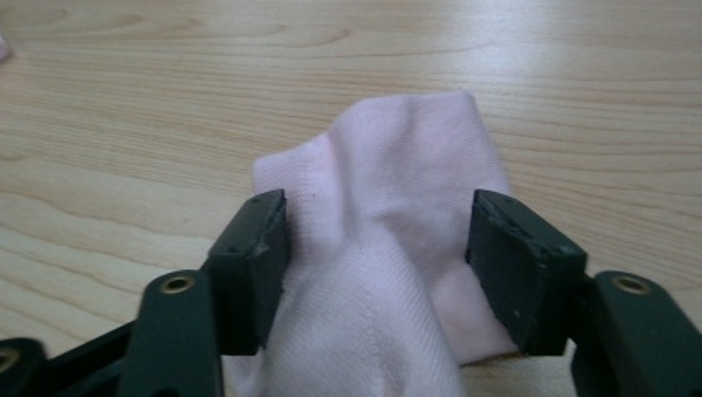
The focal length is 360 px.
depth reading for the bunched pale-pink sock at 389,240 (centimetres) ... 9
range to the surface at 320,239 (centimetres) ... 9
the surface at 664,196 depth value (centimetres) ... 11
